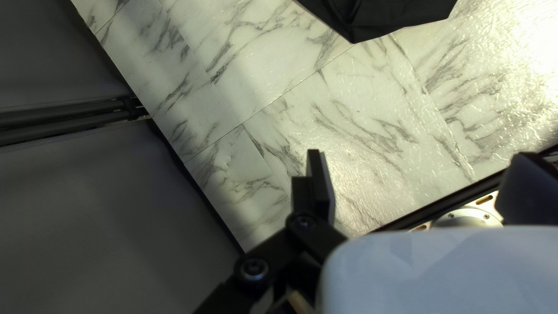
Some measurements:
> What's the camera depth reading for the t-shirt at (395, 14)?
47.1 centimetres
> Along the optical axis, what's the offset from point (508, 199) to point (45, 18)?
42.9 centimetres
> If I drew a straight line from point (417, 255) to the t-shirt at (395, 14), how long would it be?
49.0 centimetres
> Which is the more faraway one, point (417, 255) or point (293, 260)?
point (293, 260)
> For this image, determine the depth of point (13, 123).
42.1 centimetres
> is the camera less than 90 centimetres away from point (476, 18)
yep
